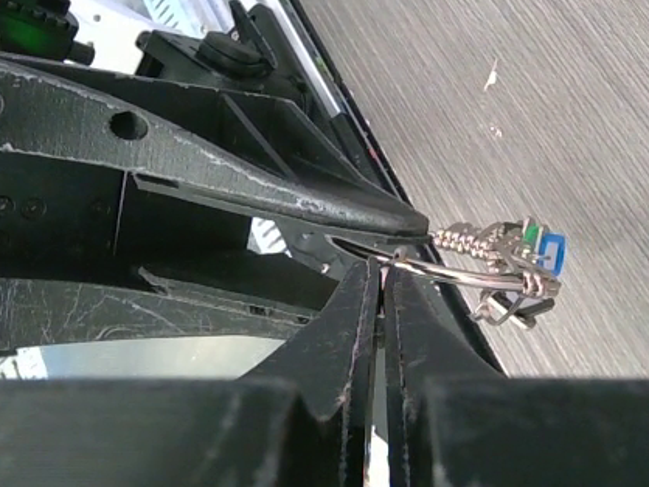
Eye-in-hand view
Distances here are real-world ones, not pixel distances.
Please estimate how far the spot at pixel (402, 6) lies from the spot at pixel (269, 449). Tell me briefly.
Answer: roughly 458 mm
How far back from the lens is the spot at pixel (295, 354)? Tell me briefly.
Answer: Approximately 90 mm.
i need the depth for the spot at pixel (396, 383)
Tell me briefly.
Answer: About 79 mm from the camera.
Depth estimate for the spot at pixel (600, 138), please. Tell me briefly.
Answer: Roughly 366 mm.
Compute the depth of the spot at pixel (402, 6) in camera coordinates. Tell me briefly.
Answer: That's 447 mm.
In this picture, how far from the camera is the spot at pixel (5, 30)? Tell me briefly.
Answer: Close to 290 mm.
Between the spot at pixel (269, 449) and the spot at pixel (65, 369), which is nearer the lens? Tell me briefly.
Answer: The spot at pixel (269, 449) is in front.
